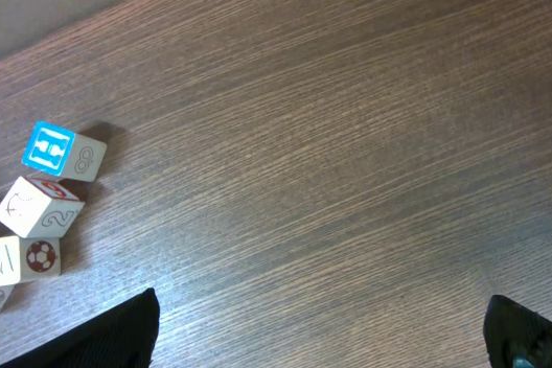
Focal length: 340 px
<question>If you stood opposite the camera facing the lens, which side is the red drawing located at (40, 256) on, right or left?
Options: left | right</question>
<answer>right</answer>
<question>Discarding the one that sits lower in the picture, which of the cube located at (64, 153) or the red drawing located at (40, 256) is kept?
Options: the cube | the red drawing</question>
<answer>the cube</answer>
